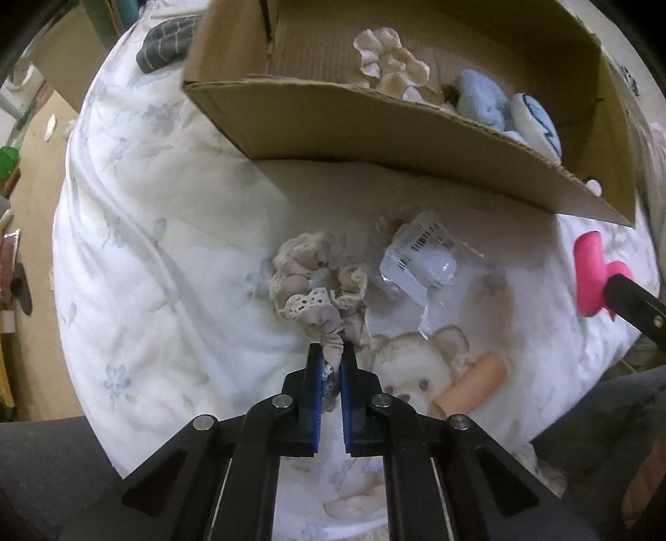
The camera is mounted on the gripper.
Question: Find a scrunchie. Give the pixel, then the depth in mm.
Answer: (321, 287), 111 mm

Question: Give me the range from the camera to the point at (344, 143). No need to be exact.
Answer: ~98 mm

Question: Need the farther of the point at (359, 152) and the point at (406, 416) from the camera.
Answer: the point at (359, 152)

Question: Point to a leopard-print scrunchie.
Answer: no leopard-print scrunchie in view

